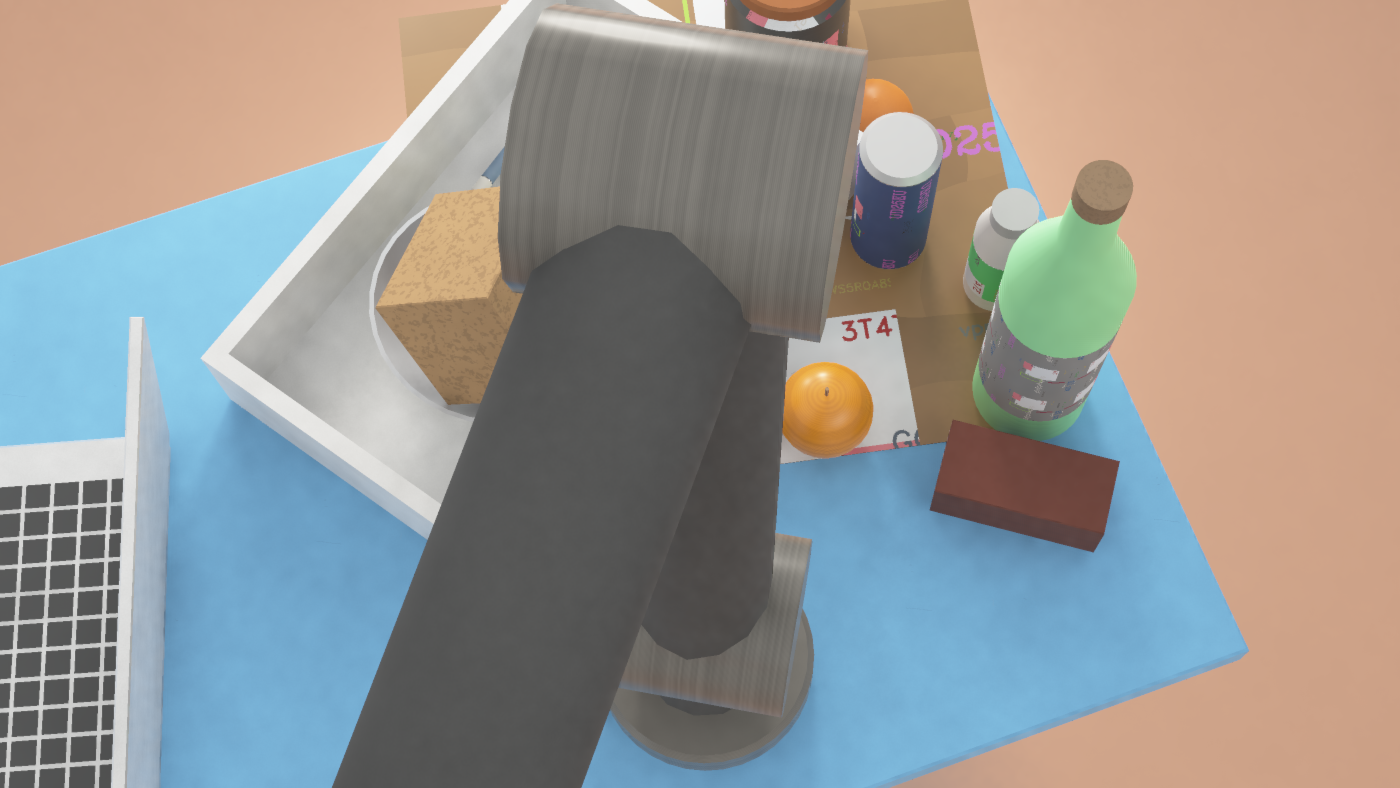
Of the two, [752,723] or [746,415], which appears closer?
[746,415]

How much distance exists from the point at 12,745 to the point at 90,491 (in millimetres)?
171

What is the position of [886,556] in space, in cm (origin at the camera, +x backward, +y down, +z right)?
(-125.6, 10.6, 12.2)

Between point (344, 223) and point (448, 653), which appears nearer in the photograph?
point (448, 653)

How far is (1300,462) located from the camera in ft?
7.028

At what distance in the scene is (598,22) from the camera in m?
0.660

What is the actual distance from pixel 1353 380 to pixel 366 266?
1.287m

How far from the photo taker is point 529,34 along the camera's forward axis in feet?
4.441

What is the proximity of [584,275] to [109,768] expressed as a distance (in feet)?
2.331

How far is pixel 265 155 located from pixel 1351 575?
1346 mm

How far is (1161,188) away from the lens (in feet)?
7.437

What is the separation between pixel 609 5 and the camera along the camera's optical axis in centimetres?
133.5

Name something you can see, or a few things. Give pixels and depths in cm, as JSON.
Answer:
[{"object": "bottle", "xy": [997, 243], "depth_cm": 123.2}]

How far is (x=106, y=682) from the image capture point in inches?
48.31

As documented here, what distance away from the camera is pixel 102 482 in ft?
4.183

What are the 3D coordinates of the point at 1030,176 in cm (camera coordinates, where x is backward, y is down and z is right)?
(-227.7, -25.8, 39.2)

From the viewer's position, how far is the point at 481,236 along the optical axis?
3.830 feet
